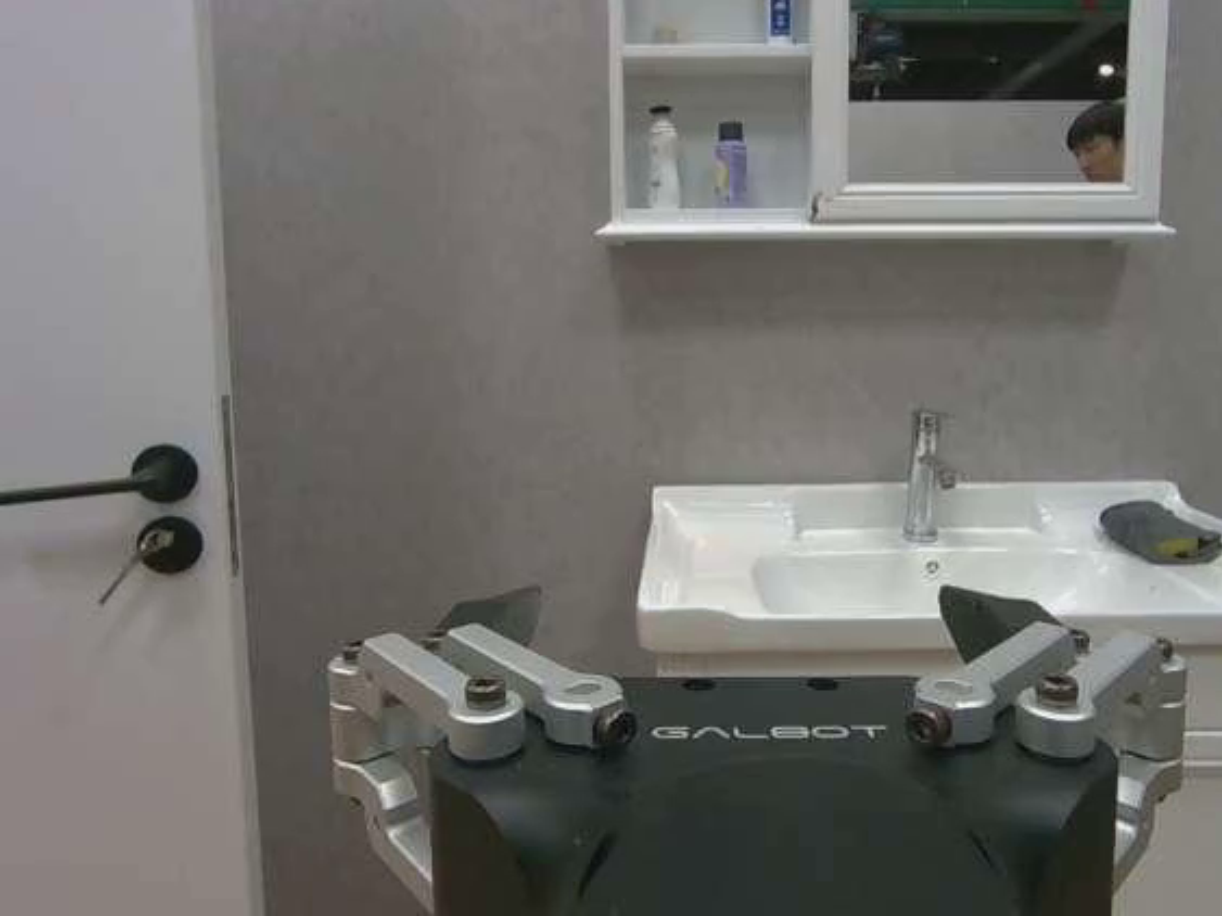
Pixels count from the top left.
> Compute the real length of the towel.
Approx. 6.1 inches.
